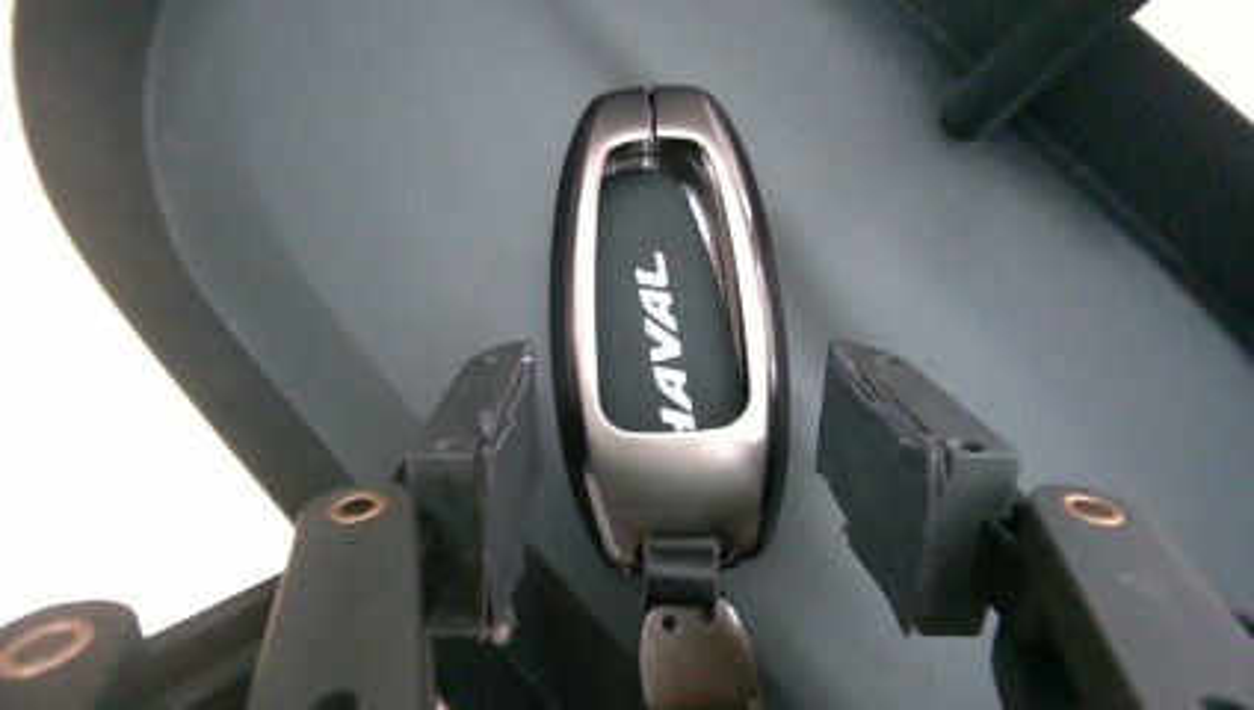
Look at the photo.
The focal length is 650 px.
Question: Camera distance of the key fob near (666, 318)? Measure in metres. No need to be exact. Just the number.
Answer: 0.09

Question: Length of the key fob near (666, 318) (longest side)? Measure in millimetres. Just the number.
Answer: 68

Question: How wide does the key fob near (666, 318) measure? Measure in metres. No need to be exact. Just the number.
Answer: 0.03

